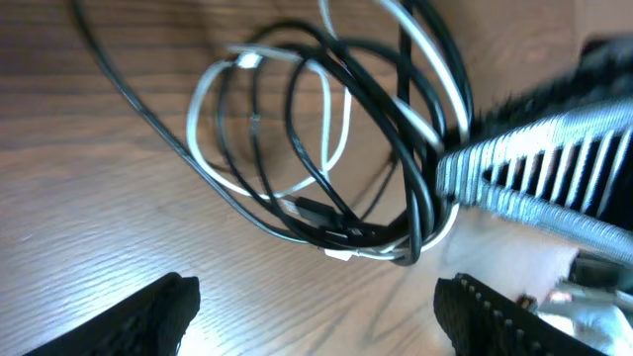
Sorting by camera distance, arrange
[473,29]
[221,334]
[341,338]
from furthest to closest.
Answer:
[473,29], [341,338], [221,334]

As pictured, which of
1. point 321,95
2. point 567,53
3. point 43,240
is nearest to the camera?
point 43,240

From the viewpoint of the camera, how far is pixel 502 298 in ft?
0.25

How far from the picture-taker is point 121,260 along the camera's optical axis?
186mm

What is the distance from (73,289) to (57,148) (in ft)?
0.25

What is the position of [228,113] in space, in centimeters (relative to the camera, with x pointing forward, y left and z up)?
(22.2, 6.2, 4.5)

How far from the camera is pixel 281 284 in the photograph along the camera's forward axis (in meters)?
0.26

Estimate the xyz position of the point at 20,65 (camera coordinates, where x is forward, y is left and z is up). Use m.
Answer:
(0.156, 0.146, 0.055)

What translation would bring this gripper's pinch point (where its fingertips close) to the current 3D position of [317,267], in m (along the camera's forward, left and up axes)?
(0.181, 0.000, -0.043)

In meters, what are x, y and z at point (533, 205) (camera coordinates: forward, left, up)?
(0.102, -0.069, -0.009)

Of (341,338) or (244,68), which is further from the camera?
(341,338)

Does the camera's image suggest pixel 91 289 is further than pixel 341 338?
No

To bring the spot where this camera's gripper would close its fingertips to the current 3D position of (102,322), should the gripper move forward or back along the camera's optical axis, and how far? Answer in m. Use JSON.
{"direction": "back", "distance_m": 0.031}

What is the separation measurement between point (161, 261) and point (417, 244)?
15.9 centimetres

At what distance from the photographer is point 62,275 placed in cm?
17.0

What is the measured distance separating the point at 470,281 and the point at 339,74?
0.244ft

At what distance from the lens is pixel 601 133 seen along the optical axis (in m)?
0.09

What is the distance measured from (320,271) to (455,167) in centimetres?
19.8

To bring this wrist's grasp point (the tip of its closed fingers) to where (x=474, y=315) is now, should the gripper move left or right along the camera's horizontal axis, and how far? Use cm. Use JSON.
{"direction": "right", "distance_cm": 4.0}

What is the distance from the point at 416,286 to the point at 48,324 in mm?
325

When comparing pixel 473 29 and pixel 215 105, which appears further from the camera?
pixel 473 29

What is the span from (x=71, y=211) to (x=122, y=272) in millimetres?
44

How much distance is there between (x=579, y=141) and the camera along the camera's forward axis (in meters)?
0.09

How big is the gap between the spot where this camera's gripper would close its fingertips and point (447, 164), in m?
0.06

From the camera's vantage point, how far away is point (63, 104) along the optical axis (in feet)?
0.55

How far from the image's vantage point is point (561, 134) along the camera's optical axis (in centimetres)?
9.3

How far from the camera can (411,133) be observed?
10.7cm
